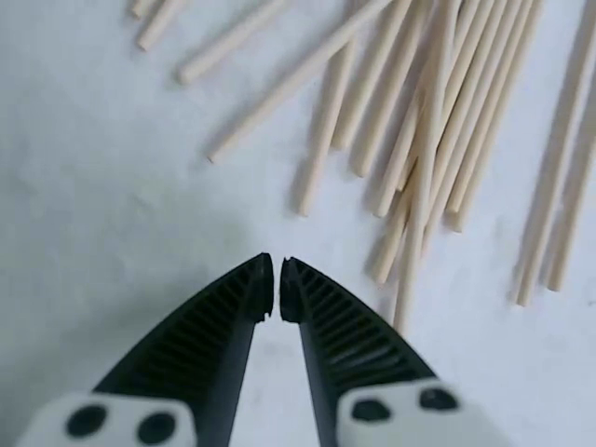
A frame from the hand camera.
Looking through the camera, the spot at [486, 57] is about 18.0 centimetres away.
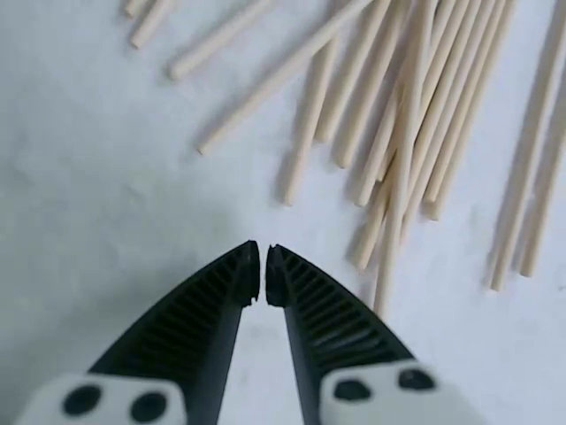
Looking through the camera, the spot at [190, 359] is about 8.7 centimetres away.
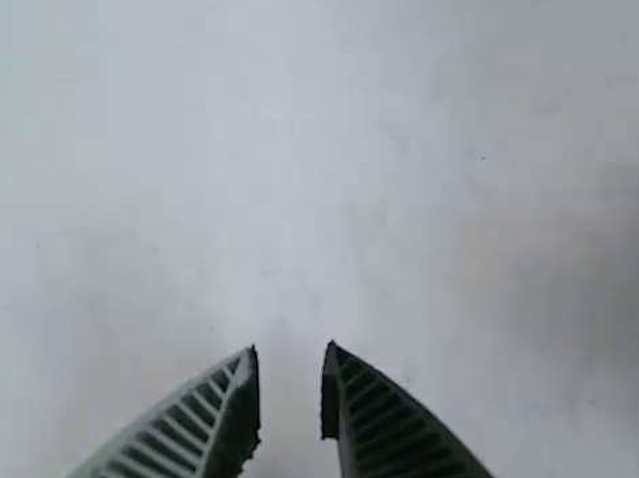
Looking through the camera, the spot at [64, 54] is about 17.8 centimetres away.
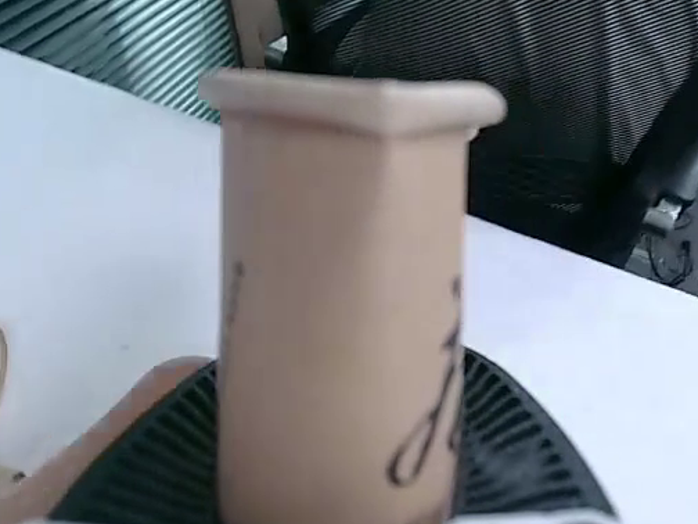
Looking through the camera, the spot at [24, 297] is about 36.7 centimetres away.
